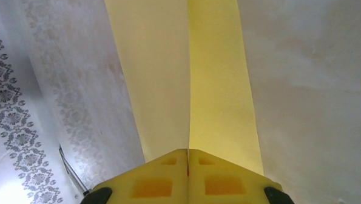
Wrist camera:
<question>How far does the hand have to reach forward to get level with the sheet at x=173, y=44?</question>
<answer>19 mm</answer>
